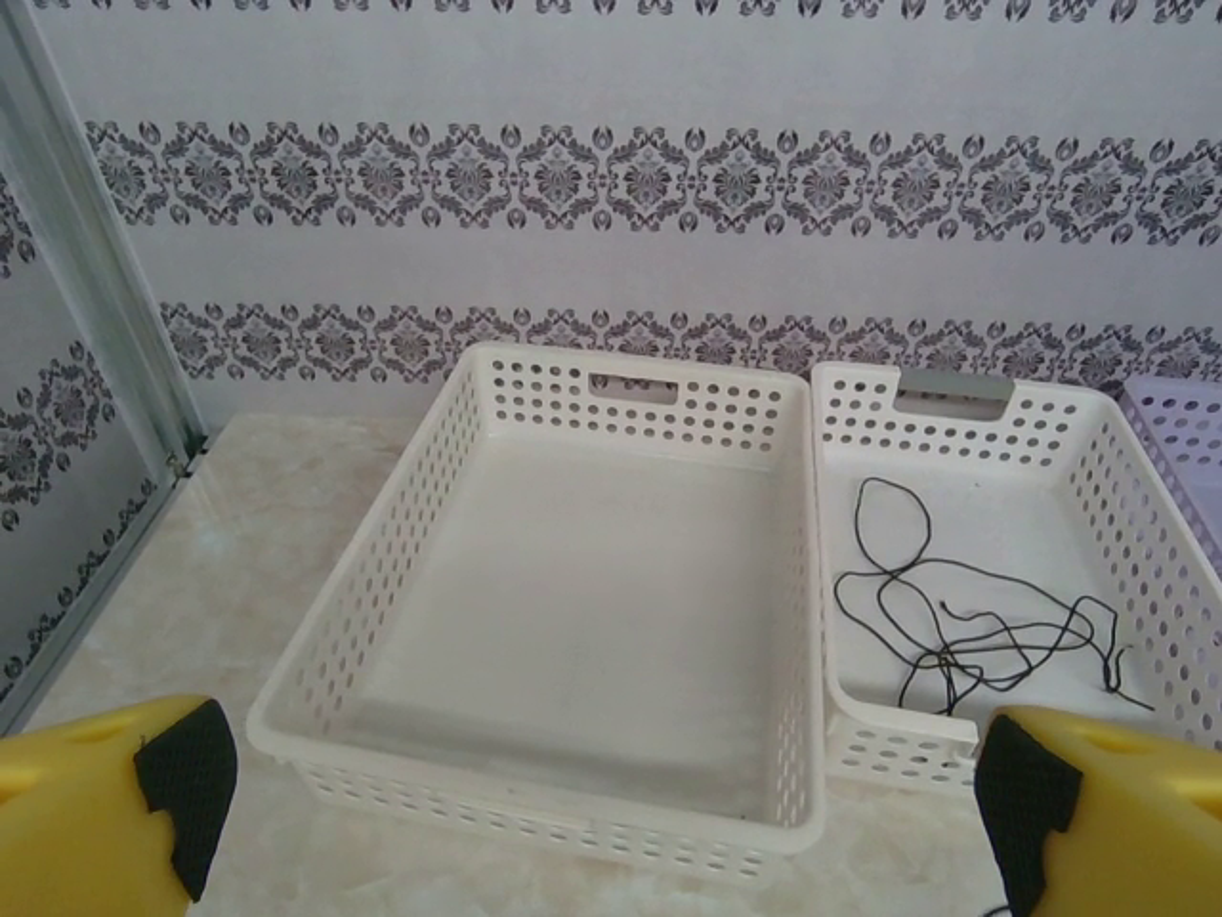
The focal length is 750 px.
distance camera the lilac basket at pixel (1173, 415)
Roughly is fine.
The lilac basket at pixel (1173, 415) lies at roughly 544mm from the camera.
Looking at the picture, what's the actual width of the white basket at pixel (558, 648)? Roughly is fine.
The white basket at pixel (558, 648) measures 252mm across.
